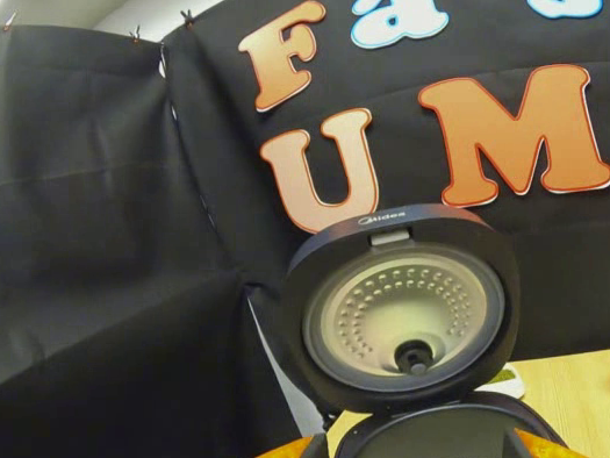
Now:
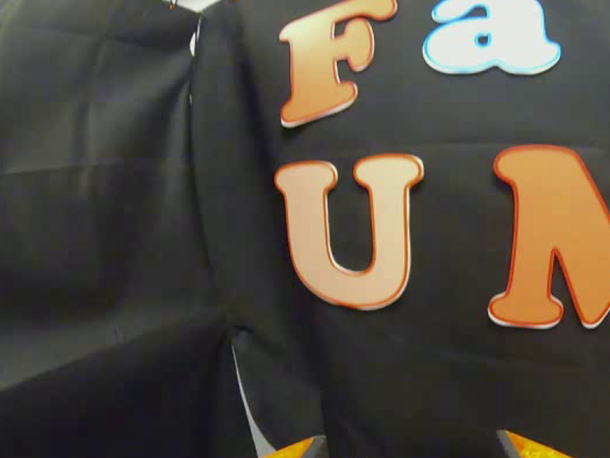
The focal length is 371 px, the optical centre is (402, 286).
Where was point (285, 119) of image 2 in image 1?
[259, 107]
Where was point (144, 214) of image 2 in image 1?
[159, 200]
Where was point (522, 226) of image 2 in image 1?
[449, 135]
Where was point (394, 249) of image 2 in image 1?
[363, 175]
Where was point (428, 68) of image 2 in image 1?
[357, 48]
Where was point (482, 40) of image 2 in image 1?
[392, 20]
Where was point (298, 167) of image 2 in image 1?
[277, 139]
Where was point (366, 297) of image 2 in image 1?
[349, 216]
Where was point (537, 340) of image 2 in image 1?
[487, 215]
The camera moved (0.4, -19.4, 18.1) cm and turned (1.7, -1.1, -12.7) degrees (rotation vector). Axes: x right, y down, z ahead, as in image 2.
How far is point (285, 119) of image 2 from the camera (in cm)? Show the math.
Match in image 1: (259, 107)
Lens distortion: too large to triangulate
Depth by eye: about 69.9 cm
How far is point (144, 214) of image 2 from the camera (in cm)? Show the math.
Match in image 1: (159, 200)
Lens distortion: too large to triangulate
Depth by eye: about 67.1 cm
